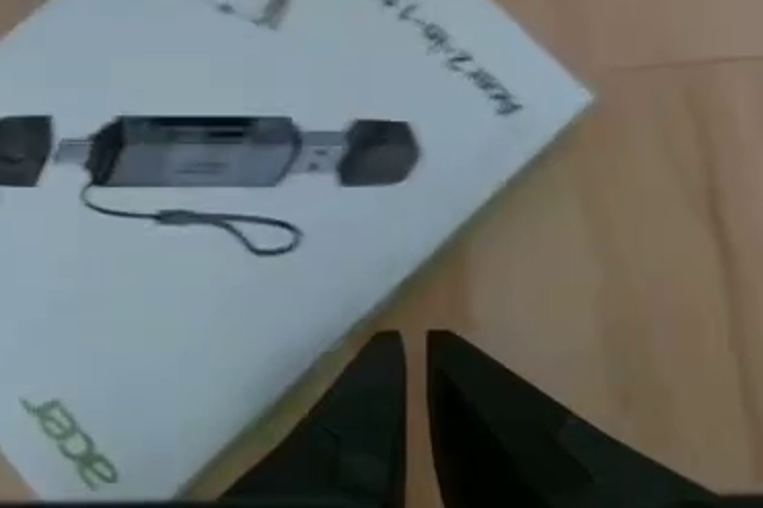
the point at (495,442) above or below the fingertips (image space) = below
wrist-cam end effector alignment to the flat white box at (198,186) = 0.04 m left, 0.02 m up
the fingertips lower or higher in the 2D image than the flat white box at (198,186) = lower
